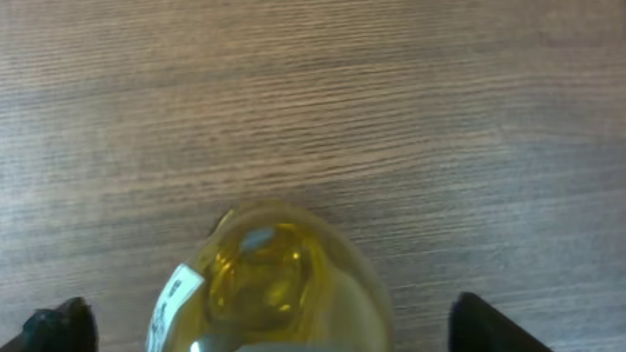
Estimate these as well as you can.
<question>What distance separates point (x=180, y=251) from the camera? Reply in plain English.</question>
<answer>Looking through the camera, point (x=180, y=251) is about 194 mm away.</answer>
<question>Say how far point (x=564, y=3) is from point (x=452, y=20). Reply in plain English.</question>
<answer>As the crow flies, point (x=564, y=3) to point (x=452, y=20) is 59 mm.</answer>
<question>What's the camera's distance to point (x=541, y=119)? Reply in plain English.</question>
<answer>Along the camera's viewing axis, point (x=541, y=119) is 222 mm out.</answer>
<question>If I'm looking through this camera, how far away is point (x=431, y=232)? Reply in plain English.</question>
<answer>The photo places point (x=431, y=232) at a depth of 211 mm.</answer>
